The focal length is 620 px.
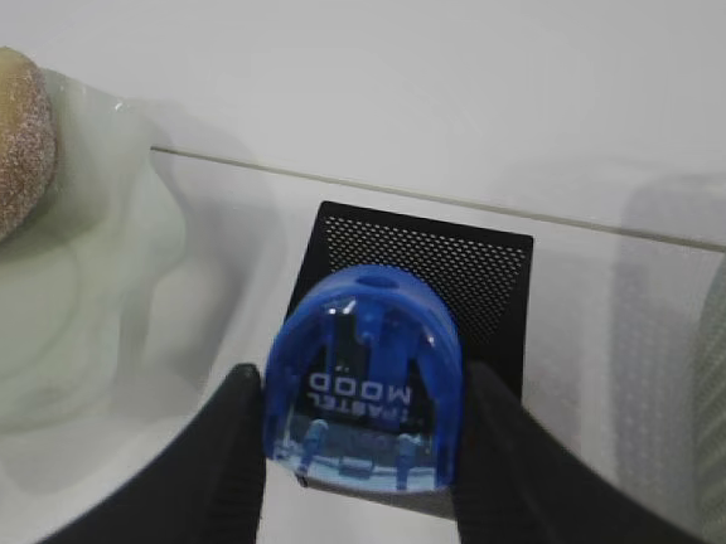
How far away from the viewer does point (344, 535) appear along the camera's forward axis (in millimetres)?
256

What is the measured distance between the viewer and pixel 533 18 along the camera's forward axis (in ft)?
1.357

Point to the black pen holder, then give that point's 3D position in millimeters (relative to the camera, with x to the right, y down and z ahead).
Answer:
[490, 275], at (45, 1, 216)

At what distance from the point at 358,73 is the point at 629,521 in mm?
360

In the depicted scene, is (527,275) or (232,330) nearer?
(527,275)

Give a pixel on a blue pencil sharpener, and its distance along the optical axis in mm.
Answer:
(366, 382), 110 mm

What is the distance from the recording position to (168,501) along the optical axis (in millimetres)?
74

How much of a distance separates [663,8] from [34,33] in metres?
0.428

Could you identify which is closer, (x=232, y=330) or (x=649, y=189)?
(x=232, y=330)

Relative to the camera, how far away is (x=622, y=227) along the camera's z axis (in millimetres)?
329

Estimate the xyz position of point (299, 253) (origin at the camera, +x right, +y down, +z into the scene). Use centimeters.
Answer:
(-3.4, -1.0, 32.6)

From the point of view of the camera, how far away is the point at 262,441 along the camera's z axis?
10.8cm

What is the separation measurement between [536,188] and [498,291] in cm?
14.0

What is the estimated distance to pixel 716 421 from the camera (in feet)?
0.760

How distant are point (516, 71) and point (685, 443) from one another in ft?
0.777

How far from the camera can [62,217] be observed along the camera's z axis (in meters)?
0.340

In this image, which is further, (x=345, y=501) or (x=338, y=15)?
(x=338, y=15)

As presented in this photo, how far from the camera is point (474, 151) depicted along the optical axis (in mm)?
358

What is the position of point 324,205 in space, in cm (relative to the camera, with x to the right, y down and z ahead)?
(-1.3, -2.2, 20.7)
